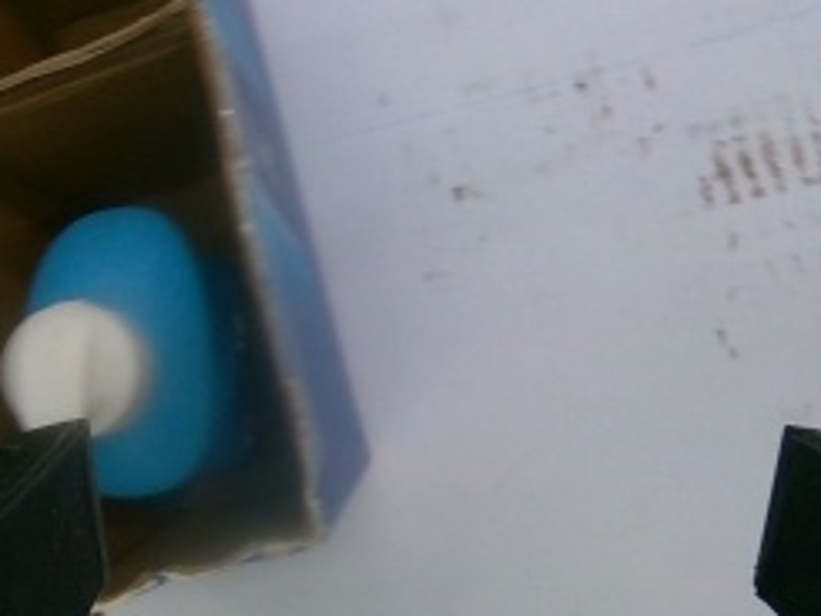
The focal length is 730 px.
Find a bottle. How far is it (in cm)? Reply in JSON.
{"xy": [122, 359], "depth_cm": 17.3}
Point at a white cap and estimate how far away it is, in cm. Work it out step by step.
Pixel: (75, 366)
Endpoints: (5, 360), (148, 373)
Apparent size = √((148 − 5)² + (373 − 360)²) = 144 px
Actual size ≈ 3.2 cm
Distance from the camera = focal length × actual size / apparent size = 730 × 3.2 / 144 = 16.2 cm
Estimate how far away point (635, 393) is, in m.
0.354
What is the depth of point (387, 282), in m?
0.359
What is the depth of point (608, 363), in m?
0.354
